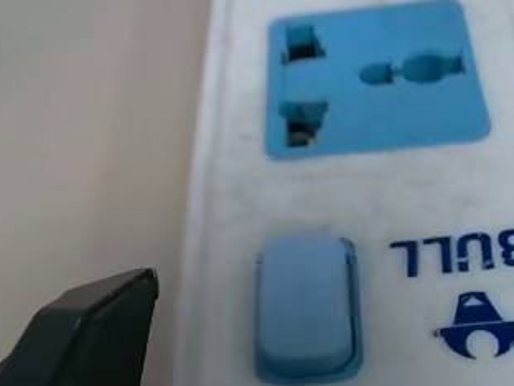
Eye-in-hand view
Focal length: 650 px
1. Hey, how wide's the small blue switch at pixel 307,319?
About 1.2 centimeters
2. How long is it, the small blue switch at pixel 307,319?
About 1.9 centimeters
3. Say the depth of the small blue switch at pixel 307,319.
About 7.5 centimeters
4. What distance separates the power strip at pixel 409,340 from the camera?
About 7.5 centimeters
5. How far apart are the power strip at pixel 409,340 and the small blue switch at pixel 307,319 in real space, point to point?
About 1.2 centimeters
